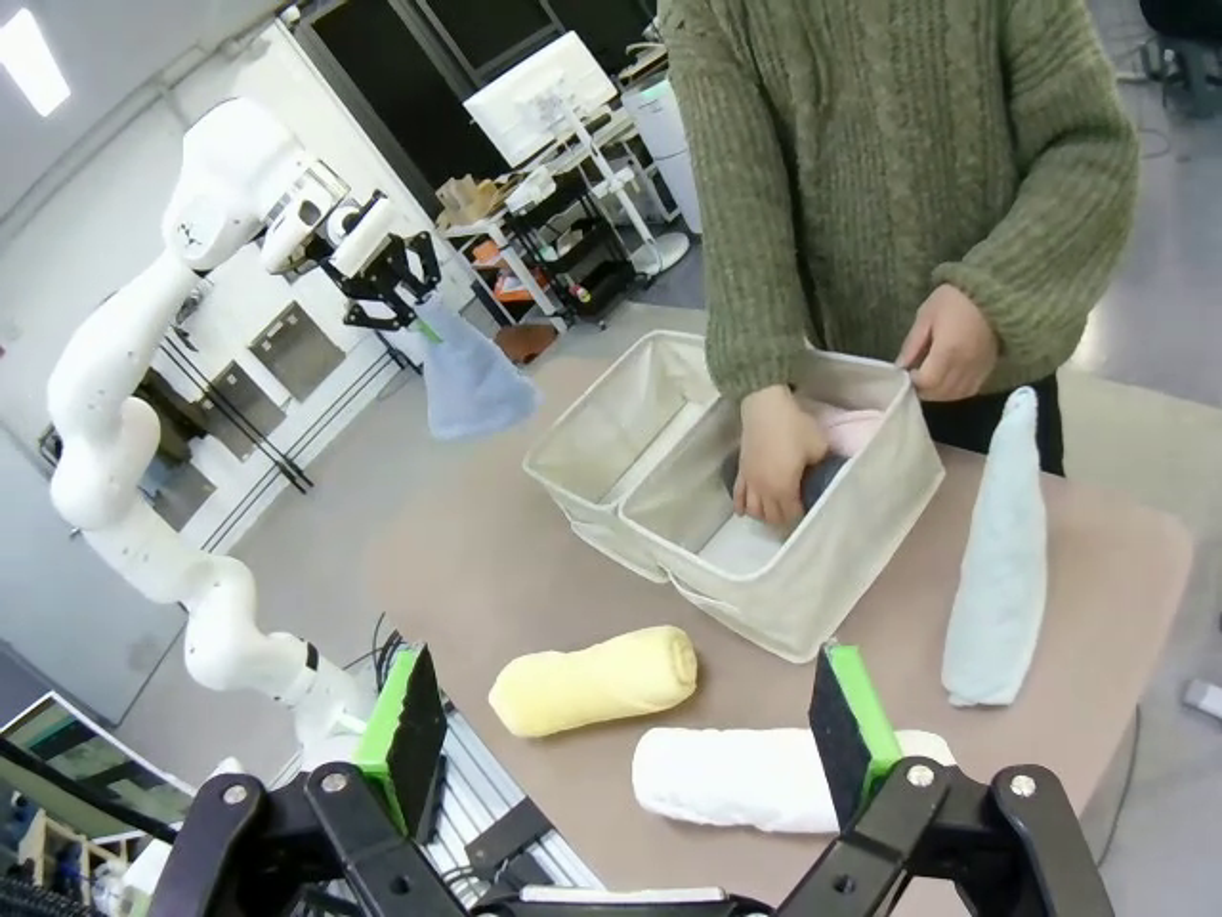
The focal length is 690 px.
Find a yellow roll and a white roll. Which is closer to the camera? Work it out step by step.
Yellow roll: at (638, 673), depth ≈ 66.8 cm
White roll: at (722, 778), depth ≈ 53.9 cm
Depths: 53.9 < 66.8
Closer to the camera: white roll
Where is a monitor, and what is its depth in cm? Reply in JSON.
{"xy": [566, 71], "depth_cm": 324.6}
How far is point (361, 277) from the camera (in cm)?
63.5
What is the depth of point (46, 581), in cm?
315.1
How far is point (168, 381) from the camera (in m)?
3.598
